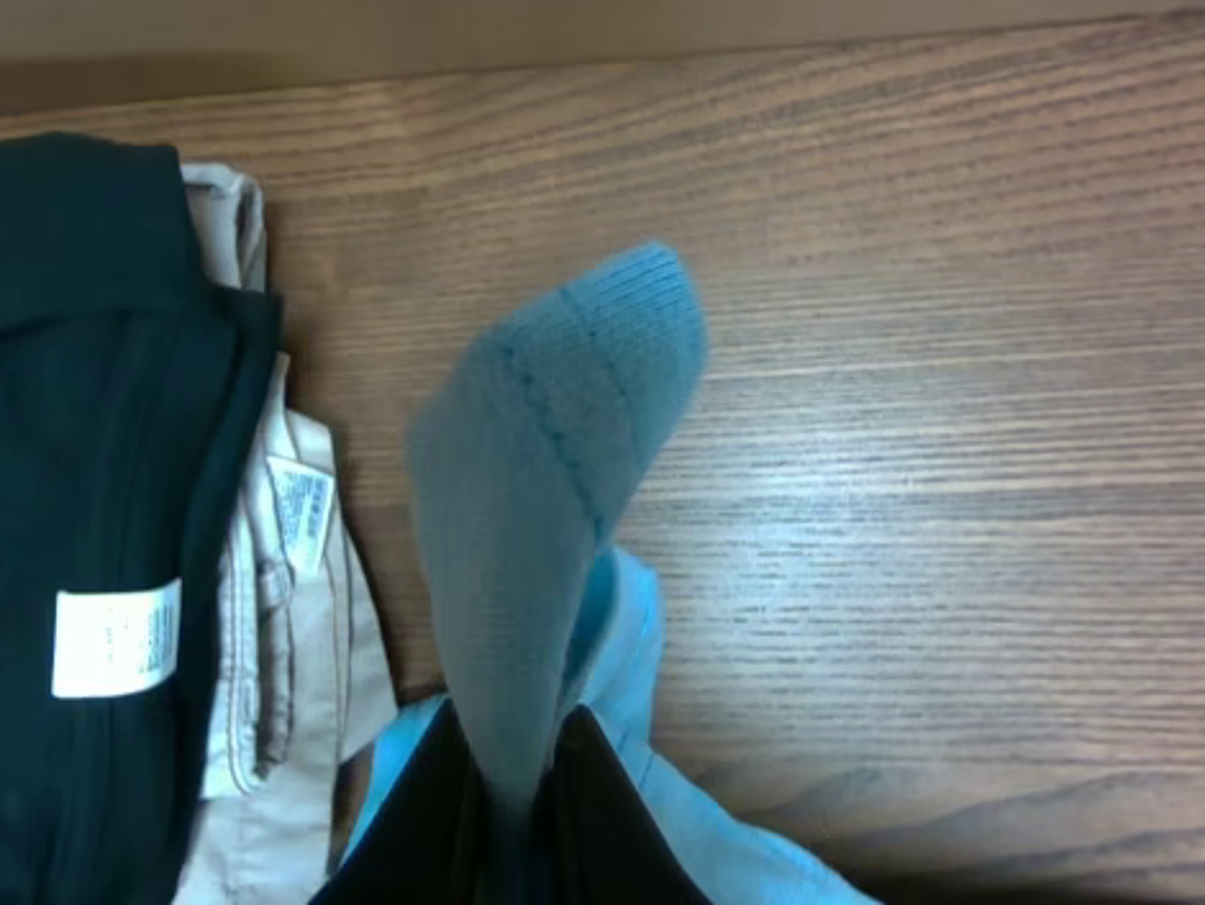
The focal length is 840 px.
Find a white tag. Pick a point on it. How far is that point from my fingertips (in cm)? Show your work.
Where the fingertips would meet: at (506, 740), depth ≈ 9.5 cm
White tag: at (116, 626), depth ≈ 20.8 cm
Ahead = object depth − fingertip depth = 20.8 − 9.5 = 11.3 cm
Right of the fingertips ≈ -9.9 cm
Down from the fingertips ≈ 1.2 cm
Distance = √(ahead² + right² + down²) = √(11.3² + (-9.9)² + 1.2²) = 15.1 cm
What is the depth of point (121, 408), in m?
0.21
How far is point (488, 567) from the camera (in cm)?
9.1
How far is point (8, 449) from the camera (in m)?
0.21
